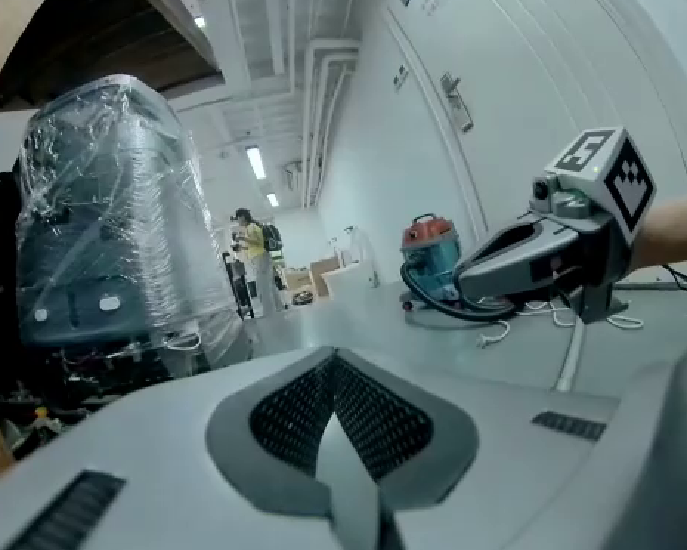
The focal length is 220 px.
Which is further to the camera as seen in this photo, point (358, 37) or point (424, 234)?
point (358, 37)

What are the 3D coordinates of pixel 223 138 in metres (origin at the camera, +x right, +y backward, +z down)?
(-1.739, -2.583, -1.945)

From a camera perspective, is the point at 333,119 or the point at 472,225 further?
the point at 333,119

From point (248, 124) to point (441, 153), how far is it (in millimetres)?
2996

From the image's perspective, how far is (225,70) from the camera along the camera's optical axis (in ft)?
4.697

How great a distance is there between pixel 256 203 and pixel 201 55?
345.1cm

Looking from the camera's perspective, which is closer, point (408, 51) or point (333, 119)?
point (408, 51)

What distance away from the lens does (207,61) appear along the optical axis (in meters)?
1.129

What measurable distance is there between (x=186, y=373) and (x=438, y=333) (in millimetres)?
860

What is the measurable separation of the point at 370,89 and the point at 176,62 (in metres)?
1.733

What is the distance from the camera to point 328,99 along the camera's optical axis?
2.281 m

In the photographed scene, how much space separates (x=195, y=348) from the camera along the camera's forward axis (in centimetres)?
51.1

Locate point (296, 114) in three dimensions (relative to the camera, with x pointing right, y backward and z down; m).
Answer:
(-0.706, -2.788, -2.415)

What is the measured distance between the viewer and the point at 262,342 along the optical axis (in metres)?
1.269

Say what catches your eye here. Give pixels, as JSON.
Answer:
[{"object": "plastic-wrapped machine", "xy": [98, 223]}]

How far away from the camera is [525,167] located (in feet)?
2.381

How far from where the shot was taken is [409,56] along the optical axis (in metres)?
0.996

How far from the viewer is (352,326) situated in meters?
1.234
